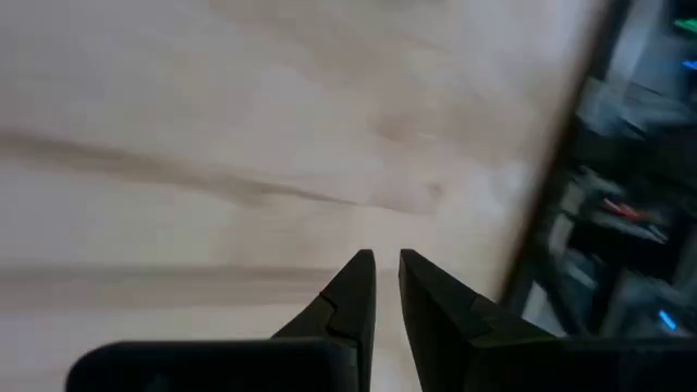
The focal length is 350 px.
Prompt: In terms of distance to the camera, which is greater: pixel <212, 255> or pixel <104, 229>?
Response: pixel <212, 255>

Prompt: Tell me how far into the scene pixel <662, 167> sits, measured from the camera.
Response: 383mm

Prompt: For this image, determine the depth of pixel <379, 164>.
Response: 245mm

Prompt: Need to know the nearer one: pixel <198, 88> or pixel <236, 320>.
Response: pixel <198, 88>

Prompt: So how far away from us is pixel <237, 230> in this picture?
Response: 184mm

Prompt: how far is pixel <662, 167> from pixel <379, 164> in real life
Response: 351mm

